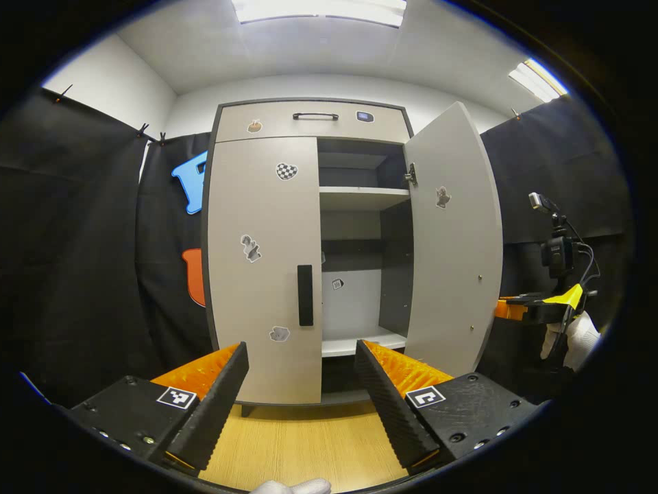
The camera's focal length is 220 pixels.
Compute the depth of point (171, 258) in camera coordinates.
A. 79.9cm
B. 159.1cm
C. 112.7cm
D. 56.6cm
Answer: A.
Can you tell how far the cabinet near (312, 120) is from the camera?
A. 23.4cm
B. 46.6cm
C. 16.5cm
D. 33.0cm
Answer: B.
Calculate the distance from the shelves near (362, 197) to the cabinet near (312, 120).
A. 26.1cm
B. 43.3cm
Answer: A.
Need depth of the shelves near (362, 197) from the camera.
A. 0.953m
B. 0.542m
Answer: B.
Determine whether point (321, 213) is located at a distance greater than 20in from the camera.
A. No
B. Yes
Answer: B.
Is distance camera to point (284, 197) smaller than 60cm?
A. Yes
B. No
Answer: A.
